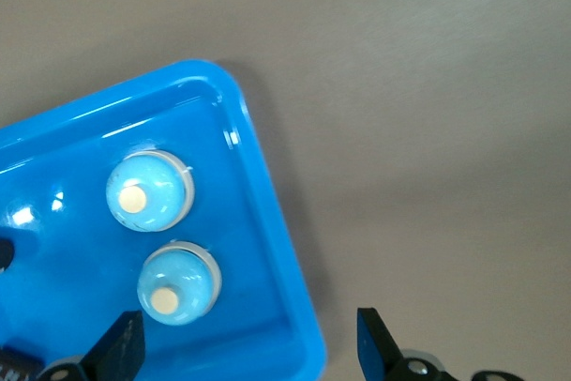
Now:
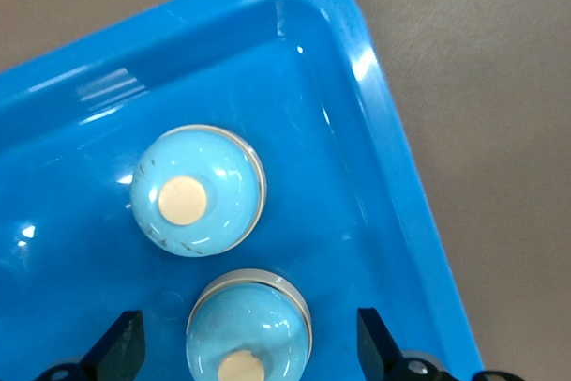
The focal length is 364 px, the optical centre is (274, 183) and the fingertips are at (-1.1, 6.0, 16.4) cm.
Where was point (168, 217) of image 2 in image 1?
[124, 208]
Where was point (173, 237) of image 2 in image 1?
[128, 220]
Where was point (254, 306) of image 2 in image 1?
[177, 263]
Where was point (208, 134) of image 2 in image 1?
[153, 159]
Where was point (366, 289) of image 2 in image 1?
[252, 256]
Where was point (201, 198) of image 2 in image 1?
[142, 198]
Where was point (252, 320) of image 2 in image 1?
[174, 271]
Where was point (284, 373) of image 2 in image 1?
[192, 303]
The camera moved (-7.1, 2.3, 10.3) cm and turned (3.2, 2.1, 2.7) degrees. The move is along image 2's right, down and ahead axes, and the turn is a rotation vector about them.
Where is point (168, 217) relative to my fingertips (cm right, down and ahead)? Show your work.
Match in image 1: (124, 208)
Lens distortion: small
With the camera's turn undone = (124, 208) rotated by (-3.2, -2.1, -2.7) degrees = (109, 237)
Disparity in x = 109 - 168 = -59 px
Pixels from centre = 109 - 274 = -165 px
Depth = (focal length × move right - pixels from centre × move ahead) / disparity = (364 × (-7.1) - (-165) × 10.3) / (-59) = (-2584.4 - (-1699.5)) / (-59) = -884.9 / (-59) = 15.0 cm
Right of the camera = (x - centre x) × depth / focal length = (168 - 274) × 15.0 / 364 = -4.4 cm
Down from the camera = (y - centre y) × depth / focal length = (217 - 183) × 15.0 / 364 = 1.4 cm
From the fingertips = (right, down, depth) - fingertips = (-4.4, 1.4, 15.0) - (-1.1, 6.0, 16.4) = (-3.3, -4.6, -1.4) cm
Would closing now pinch that exact spot? no
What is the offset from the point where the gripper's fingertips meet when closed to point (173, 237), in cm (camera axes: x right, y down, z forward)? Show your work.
Match in image 1: (128, 220)
Lens distortion: small
With the camera's turn undone = (128, 220) rotated by (-3.2, -2.1, -2.7) degrees = (113, 249)
Disparity in x = 113 - 173 = -60 px
Pixels from centre = 113 - 274 = -161 px
Depth = (focal length × move right - pixels from centre × move ahead) / disparity = (364 × (-7.1) - (-161) × 10.3) / (-60) = (-2584.4 - (-1658.3)) / (-60) = -926.1 / (-60) = 15.4 cm
Right of the camera = (x - centre x) × depth / focal length = (173 - 274) × 15.4 / 364 = -4.3 cm
Down from the camera = (y - centre y) × depth / focal length = (237 - 183) × 15.4 / 364 = 2.3 cm
From the fingertips = (right, down, depth) - fingertips = (-4.3, 2.3, 15.4) - (-1.1, 6.0, 16.4) = (-3.2, -3.7, -1.0) cm
Would closing now pinch that exact spot? no
